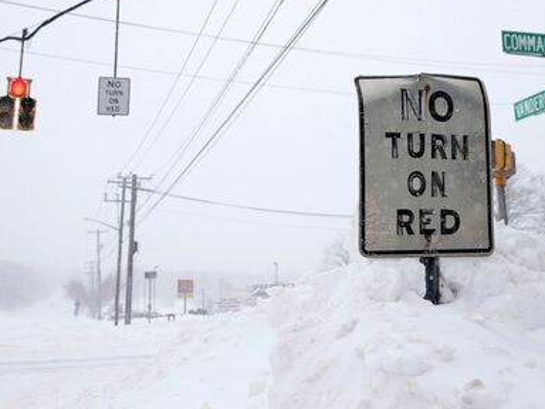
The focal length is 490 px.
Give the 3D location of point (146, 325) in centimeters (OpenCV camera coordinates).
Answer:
(-592, 572, 2320)

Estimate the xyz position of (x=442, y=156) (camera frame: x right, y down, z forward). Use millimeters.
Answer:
(928, -260, 2705)

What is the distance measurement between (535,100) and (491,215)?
4.07 meters

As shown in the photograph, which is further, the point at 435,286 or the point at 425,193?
the point at 435,286

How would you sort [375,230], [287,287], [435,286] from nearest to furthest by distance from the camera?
[375,230], [435,286], [287,287]

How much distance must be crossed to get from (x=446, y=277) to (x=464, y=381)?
1520mm

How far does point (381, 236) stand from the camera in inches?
102

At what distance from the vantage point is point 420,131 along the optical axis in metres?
2.69

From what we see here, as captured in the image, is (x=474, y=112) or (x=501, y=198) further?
(x=501, y=198)

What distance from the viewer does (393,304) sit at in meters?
3.91

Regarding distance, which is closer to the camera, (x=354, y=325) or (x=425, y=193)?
(x=425, y=193)

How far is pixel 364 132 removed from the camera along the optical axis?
2.63m

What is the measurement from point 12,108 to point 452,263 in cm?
860

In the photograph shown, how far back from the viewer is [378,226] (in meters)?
2.60

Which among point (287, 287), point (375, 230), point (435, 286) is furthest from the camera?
point (287, 287)

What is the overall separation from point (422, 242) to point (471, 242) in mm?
310

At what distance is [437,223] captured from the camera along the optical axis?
2.67m

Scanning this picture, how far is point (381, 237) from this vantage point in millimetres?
2593

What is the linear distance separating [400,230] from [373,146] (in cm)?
47

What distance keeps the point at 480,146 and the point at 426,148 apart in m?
0.34

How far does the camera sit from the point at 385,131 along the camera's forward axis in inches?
104

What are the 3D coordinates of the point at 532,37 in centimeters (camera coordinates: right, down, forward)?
(293, -187, 555)

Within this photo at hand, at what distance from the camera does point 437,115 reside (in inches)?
108
